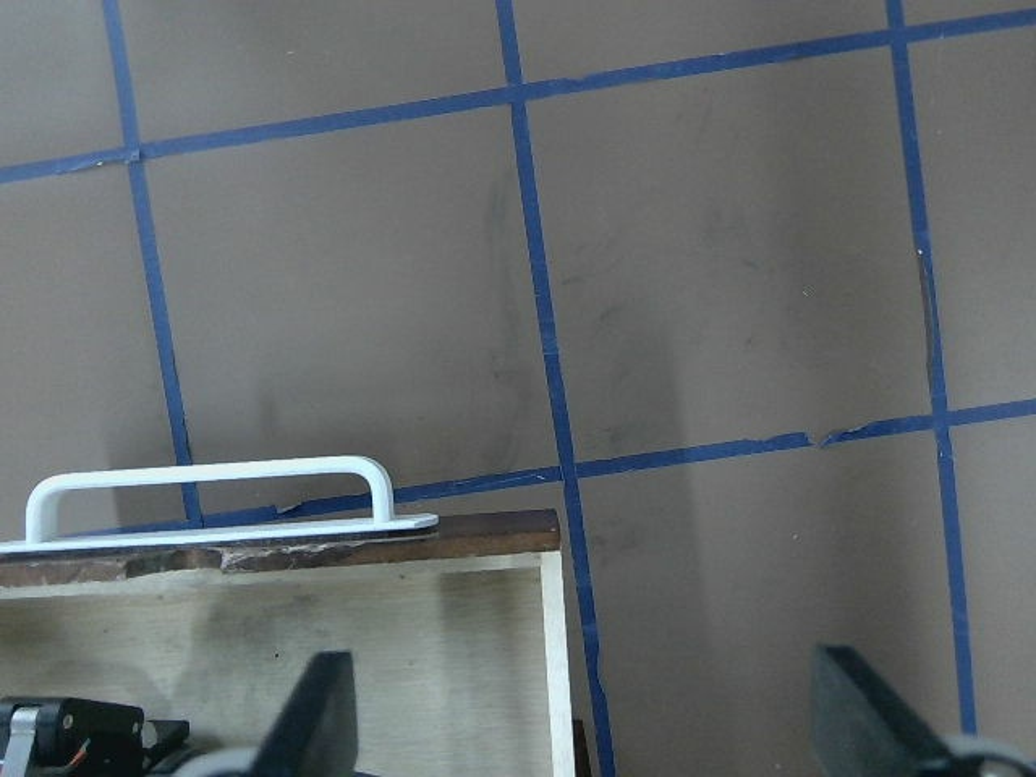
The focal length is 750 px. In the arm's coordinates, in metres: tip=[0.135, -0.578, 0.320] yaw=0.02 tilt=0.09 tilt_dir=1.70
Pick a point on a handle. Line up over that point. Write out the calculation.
Handle: at (41, 509)
Going straight down, the gripper lands at: (558, 526)
Offset right in the image ≈ -0.236 m
Offset up in the image ≈ 0.008 m
Image right, in the arm's axes = (cos(yaw), sin(yaw)) = (cos(0.02), sin(0.02)) = (1.000, 0.020)
Image up, in the arm's axes = (-sin(yaw), cos(yaw)) = (-0.020, 1.000)
Move = offset right × image right + offset up × image up = -0.236 × (1.000, 0.020) + 0.008 × (-0.020, 1.000) = (-0.236, 0.003) m
Target = tip + move = (0.135, -0.578) + (-0.236, 0.003) = (-0.101, -0.575) m
Distance to move = √((-0.236)² + 0.003²) = 0.236 m
Lined up before the move (within 0.02 m)? 0.236 ≥ 0.02, so no
